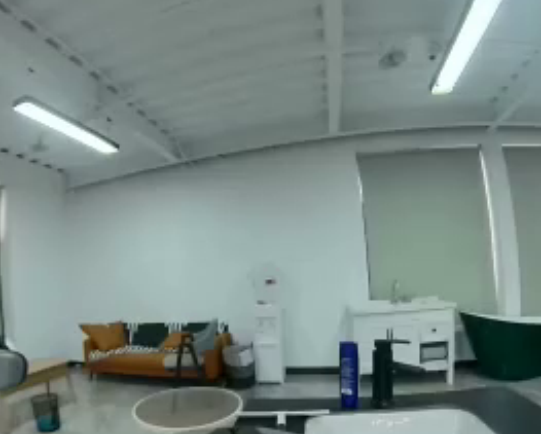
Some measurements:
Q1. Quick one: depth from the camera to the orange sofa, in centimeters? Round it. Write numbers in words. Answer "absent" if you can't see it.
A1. Three hundred four centimetres

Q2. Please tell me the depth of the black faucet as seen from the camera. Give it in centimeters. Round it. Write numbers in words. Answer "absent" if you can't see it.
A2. Seventy-five centimetres

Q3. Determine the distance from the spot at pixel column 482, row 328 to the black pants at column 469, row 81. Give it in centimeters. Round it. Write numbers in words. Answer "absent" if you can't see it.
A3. absent

